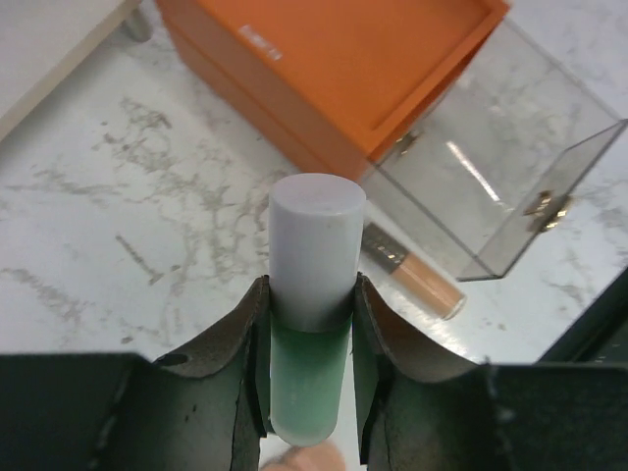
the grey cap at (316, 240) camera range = 11 centimeters
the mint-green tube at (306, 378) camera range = 14 centimeters
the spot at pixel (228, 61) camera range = 30 centimeters
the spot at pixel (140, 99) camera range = 40 centimeters
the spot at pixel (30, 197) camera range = 37 centimeters
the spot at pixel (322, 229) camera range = 11 centimeters
